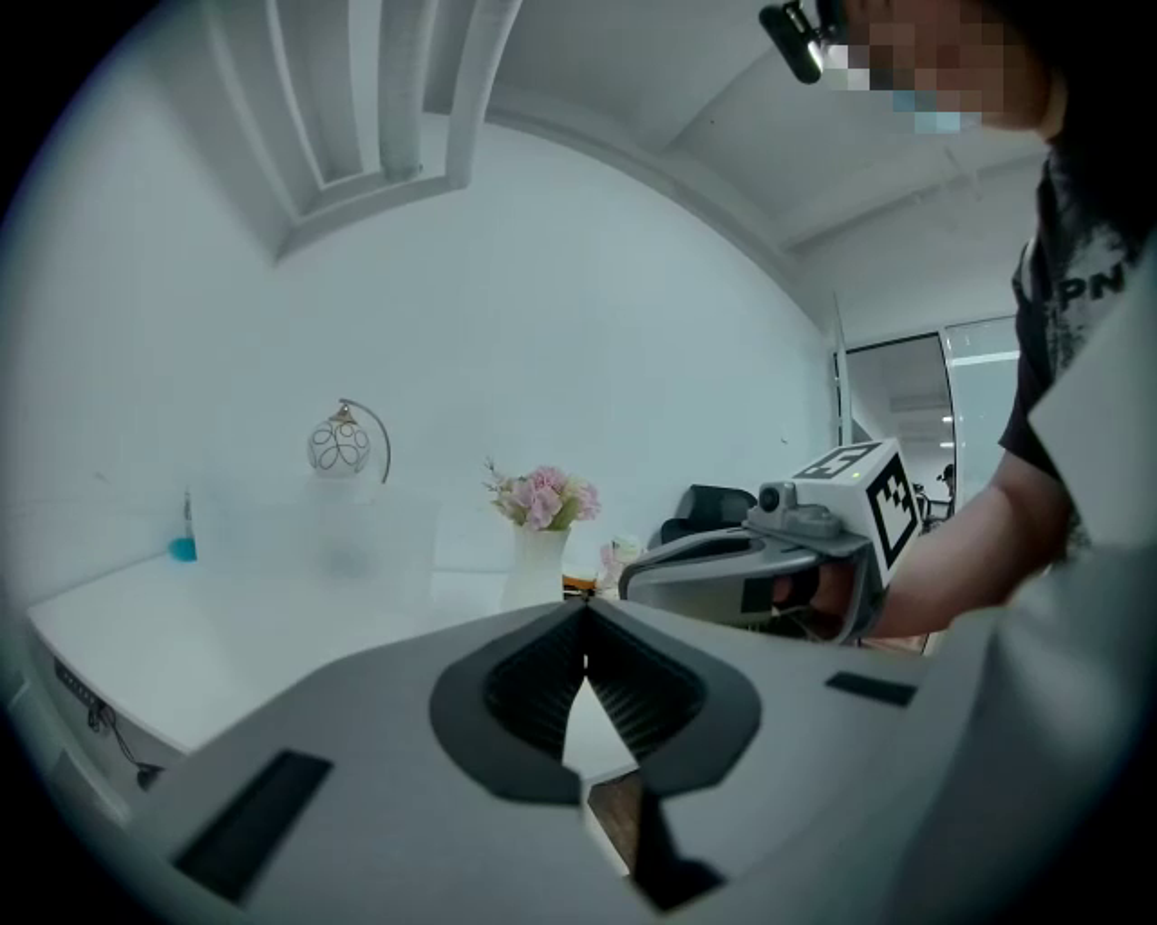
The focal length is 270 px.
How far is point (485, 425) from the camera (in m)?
0.709
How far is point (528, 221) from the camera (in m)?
0.750
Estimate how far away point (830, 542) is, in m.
0.122
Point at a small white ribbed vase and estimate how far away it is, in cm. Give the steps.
Location: (536, 577)
Edge pixels: (512, 568), (561, 573)
Span in pixels = sqrt((561 - 512)**2 + (573 - 568)**2) = 49 px
Physical span ~ 6.2 cm
Distance = focal length * physical span / span in pixels = 270 * 6.2 / 49 = 34.2 cm
